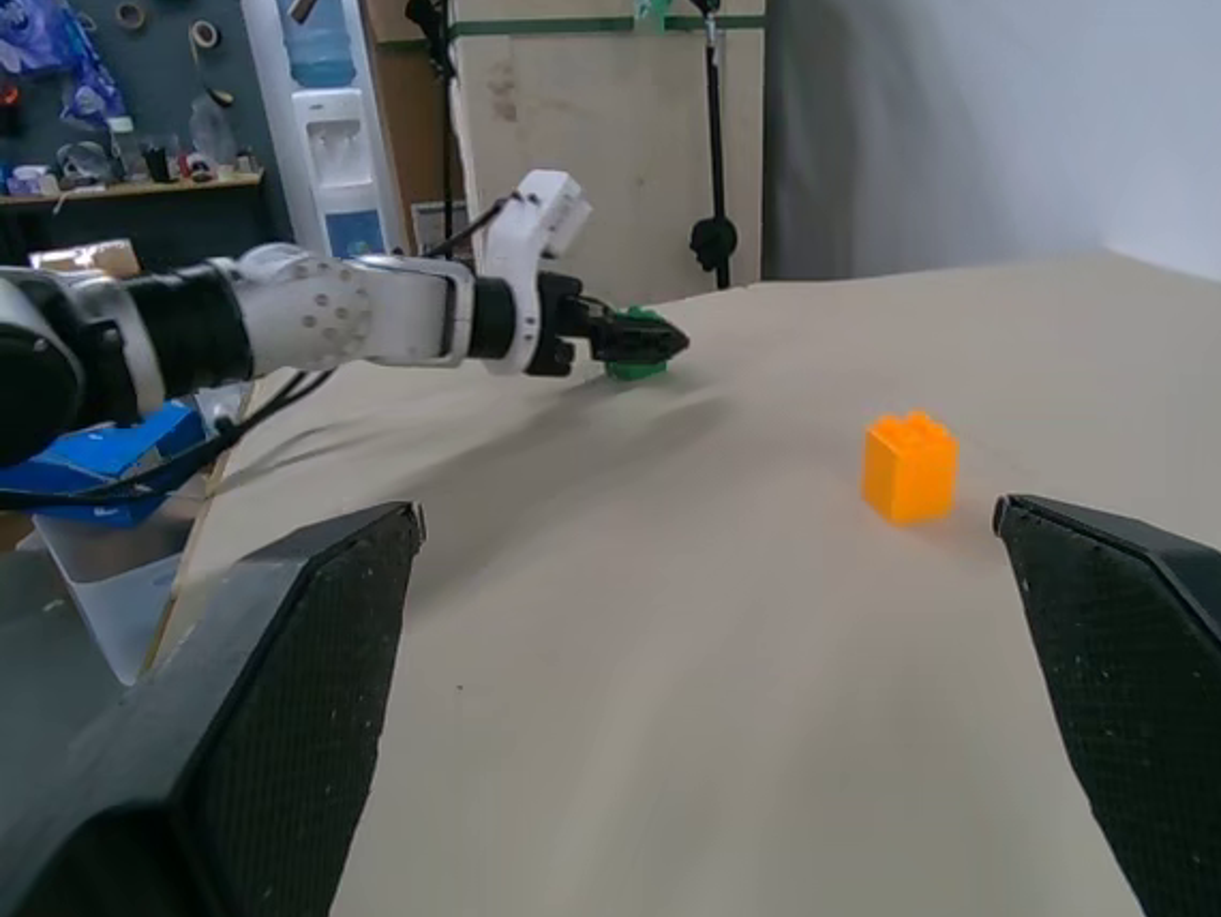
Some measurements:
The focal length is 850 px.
From the image, the width of the orange-yellow cube near (911, 453) is estimated at 4.1 cm.
